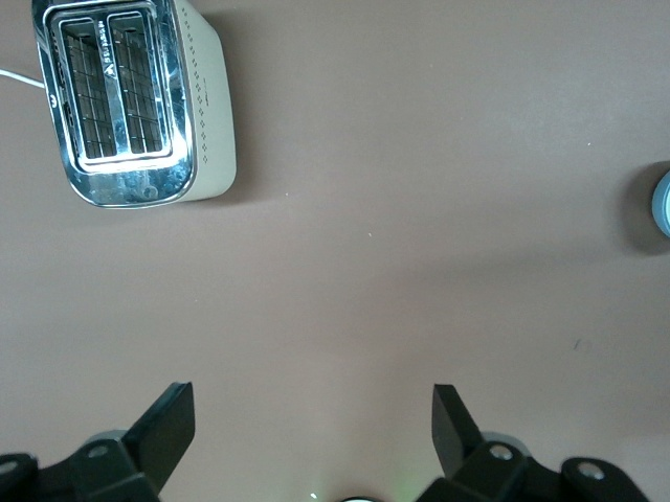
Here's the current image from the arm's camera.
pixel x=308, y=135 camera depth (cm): 59.7
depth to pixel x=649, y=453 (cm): 66.1
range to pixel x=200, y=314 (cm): 65.5
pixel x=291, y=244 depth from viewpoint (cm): 62.7
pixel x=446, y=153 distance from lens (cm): 59.1
